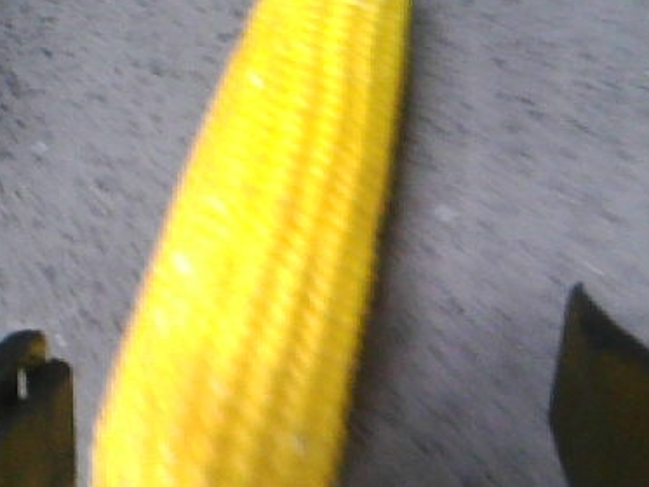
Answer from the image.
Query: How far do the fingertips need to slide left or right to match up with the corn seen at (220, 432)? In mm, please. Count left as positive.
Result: 17
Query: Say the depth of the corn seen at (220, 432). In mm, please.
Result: 171
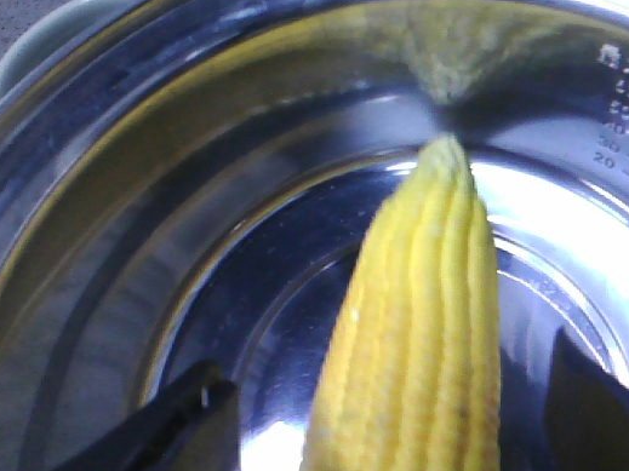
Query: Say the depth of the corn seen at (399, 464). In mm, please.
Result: 107
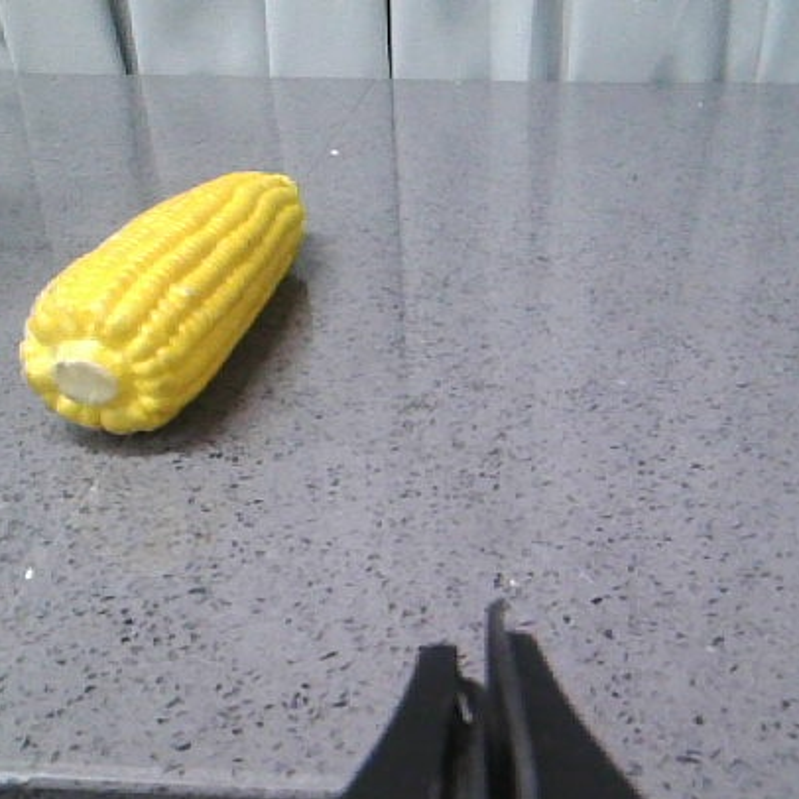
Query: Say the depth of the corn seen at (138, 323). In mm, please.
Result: 267
